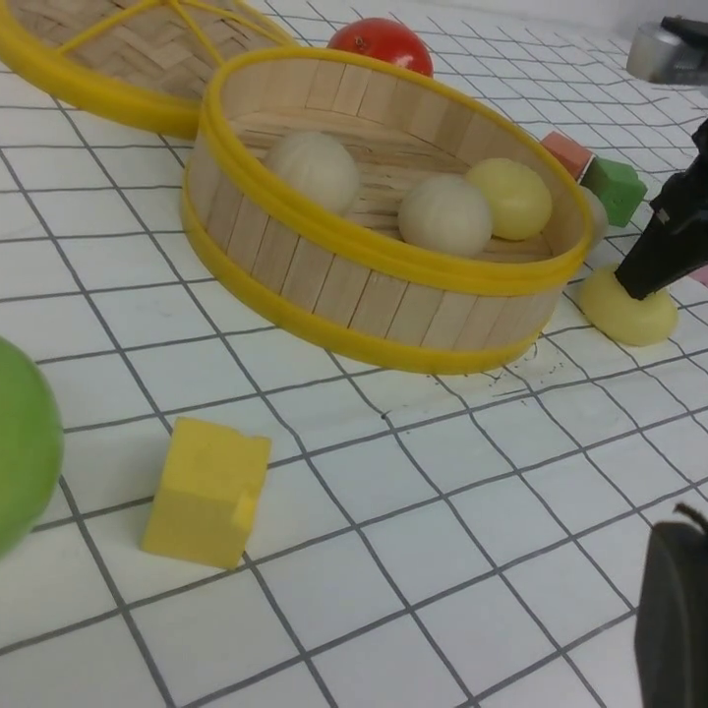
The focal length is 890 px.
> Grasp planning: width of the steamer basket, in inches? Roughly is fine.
8 inches
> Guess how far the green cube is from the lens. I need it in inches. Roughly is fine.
24 inches
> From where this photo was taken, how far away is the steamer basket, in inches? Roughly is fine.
15 inches
